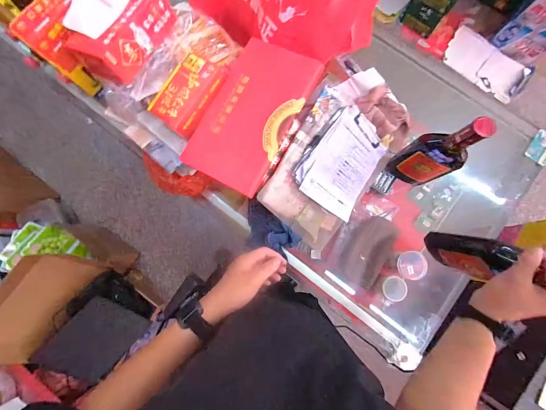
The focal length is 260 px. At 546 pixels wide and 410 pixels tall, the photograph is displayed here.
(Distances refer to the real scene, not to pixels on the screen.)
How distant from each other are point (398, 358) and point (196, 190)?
606 millimetres

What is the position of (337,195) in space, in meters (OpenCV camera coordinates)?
(0.149, -0.022, 0.597)

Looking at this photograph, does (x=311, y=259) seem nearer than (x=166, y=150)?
No

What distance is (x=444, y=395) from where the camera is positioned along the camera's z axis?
16.02 inches

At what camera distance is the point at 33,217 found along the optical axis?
1.259m

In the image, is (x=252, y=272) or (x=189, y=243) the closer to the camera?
(x=252, y=272)

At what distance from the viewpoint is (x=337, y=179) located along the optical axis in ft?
1.946

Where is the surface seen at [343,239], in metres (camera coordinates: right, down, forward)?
(0.233, 0.113, 0.854)

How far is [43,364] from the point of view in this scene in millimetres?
930

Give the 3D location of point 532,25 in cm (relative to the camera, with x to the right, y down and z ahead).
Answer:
(126.9, -87.7, 126.5)

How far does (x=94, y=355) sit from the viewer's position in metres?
0.982

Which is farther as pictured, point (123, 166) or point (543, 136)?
point (123, 166)

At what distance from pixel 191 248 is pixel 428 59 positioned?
174.7 centimetres

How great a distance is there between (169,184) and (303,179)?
30.7 cm

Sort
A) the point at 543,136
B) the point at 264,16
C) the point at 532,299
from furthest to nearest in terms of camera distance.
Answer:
the point at 543,136
the point at 264,16
the point at 532,299

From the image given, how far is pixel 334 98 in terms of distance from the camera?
1.820 ft

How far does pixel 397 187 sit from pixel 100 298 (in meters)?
1.187

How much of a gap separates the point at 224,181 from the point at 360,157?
1.068 ft

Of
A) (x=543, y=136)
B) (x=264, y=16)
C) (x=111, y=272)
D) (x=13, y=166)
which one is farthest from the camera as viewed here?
(x=13, y=166)

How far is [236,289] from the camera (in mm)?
382

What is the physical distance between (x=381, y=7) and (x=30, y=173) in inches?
85.13

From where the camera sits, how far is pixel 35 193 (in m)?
1.308

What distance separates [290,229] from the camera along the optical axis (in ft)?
1.908
